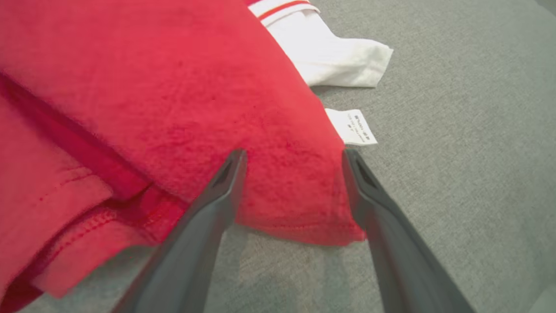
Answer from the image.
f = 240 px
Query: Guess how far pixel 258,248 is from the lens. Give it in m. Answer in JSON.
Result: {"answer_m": 0.133}
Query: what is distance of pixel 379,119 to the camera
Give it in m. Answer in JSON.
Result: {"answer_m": 0.175}
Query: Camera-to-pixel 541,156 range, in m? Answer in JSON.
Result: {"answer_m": 0.195}
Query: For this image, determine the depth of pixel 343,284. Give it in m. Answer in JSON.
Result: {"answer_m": 0.134}
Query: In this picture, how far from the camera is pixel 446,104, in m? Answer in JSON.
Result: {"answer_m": 0.193}
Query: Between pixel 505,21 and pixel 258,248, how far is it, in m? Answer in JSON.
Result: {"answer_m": 0.398}
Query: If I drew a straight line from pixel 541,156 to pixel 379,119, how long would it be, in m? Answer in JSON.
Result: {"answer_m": 0.162}
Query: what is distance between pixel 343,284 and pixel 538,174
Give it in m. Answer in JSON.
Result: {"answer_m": 0.200}
